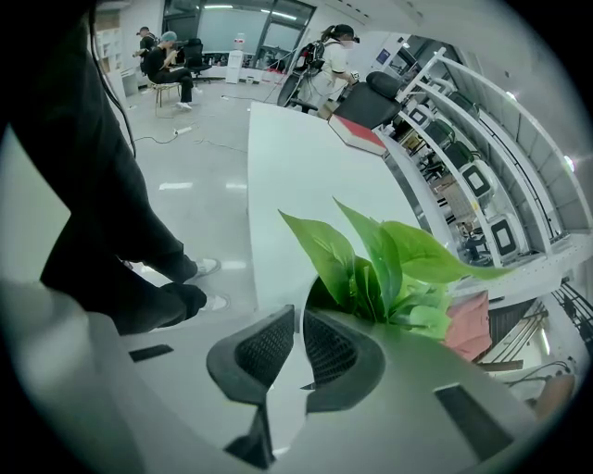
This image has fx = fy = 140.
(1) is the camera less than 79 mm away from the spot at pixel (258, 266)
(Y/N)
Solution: N.
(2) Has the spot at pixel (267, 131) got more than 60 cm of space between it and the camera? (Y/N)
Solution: N.
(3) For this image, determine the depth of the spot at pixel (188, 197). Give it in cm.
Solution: I'd estimate 94.4 cm.
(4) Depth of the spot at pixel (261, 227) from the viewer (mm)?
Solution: It's about 222 mm away.
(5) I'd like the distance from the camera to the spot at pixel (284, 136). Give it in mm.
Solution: Estimated at 355 mm.
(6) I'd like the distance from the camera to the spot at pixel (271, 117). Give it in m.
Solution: About 0.381 m.
